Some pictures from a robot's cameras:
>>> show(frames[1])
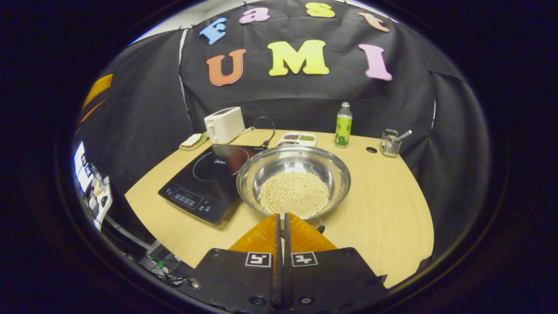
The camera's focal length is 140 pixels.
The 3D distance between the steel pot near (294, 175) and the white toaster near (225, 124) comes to 443 millimetres.
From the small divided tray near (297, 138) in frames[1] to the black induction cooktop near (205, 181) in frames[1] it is 440 millimetres.
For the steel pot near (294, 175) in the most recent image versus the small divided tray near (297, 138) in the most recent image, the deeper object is the small divided tray.
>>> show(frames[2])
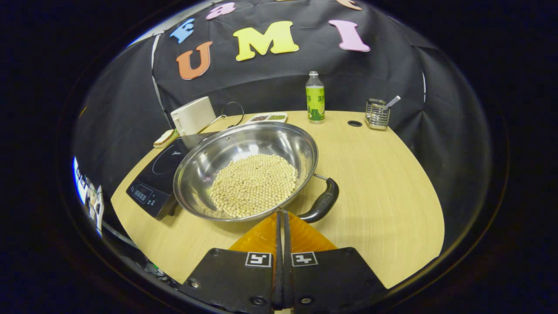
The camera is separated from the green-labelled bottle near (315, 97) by 408 millimetres.
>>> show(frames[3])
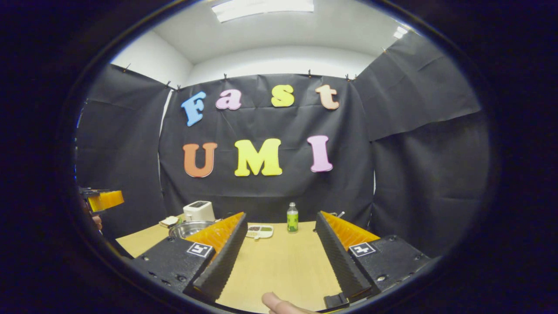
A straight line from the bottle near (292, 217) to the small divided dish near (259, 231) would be 217 millimetres long.
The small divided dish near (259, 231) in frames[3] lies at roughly 703 millimetres from the camera.
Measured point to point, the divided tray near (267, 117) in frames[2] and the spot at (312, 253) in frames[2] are 552 millimetres apart.
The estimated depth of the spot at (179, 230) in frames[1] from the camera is 256 millimetres.
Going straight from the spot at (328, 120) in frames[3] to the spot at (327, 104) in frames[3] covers 168 millimetres.
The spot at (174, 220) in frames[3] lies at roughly 614 millimetres from the camera.
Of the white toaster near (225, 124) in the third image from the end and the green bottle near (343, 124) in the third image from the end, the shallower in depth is the green bottle.
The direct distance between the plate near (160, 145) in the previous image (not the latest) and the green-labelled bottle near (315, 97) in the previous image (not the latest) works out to 754 millimetres.
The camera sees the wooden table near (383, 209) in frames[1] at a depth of 273 millimetres.
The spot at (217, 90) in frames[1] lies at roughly 797 millimetres from the camera.
